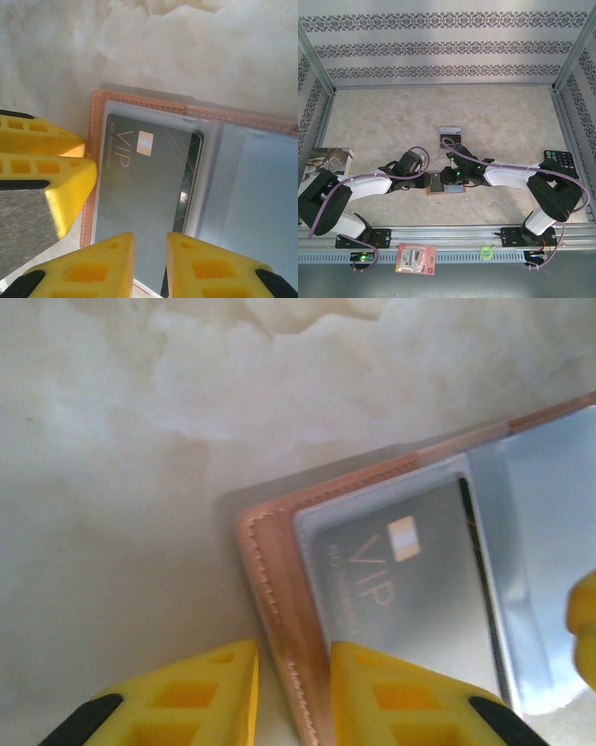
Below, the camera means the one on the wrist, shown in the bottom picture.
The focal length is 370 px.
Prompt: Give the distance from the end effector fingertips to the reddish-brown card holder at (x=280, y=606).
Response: 1.4 centimetres.

